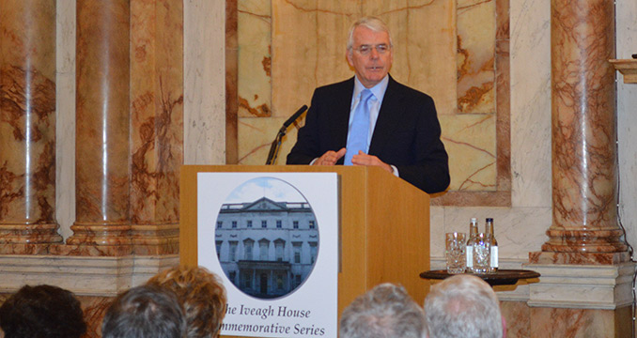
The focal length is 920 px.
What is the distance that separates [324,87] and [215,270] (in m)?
1.40

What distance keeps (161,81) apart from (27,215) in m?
1.38

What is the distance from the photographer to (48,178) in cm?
682

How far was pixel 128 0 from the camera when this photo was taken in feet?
22.0

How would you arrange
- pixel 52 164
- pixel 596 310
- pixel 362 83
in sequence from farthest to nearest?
pixel 52 164
pixel 596 310
pixel 362 83

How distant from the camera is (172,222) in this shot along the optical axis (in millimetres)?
6855

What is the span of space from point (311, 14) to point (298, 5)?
131mm

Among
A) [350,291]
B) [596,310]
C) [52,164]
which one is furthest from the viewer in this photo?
[52,164]

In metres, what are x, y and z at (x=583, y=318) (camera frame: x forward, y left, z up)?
(5.77, -1.67, -0.94)

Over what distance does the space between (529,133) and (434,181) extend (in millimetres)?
2788

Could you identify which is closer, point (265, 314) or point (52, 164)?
point (265, 314)

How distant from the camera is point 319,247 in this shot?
3.16m

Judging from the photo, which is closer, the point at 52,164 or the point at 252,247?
the point at 252,247

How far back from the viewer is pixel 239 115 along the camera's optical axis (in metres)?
7.25

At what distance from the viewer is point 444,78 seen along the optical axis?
6824 millimetres

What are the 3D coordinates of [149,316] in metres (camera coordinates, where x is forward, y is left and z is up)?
(2.23, 0.41, -0.36)

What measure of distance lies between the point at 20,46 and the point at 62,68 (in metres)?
0.38

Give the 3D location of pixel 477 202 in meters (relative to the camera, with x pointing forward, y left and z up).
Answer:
(6.66, -1.16, -0.24)

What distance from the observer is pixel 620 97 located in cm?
610

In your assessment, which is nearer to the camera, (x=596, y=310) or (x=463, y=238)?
(x=463, y=238)

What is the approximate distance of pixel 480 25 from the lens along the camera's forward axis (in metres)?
6.73

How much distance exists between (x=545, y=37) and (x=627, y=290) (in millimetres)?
1831

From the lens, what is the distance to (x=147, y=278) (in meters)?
6.59
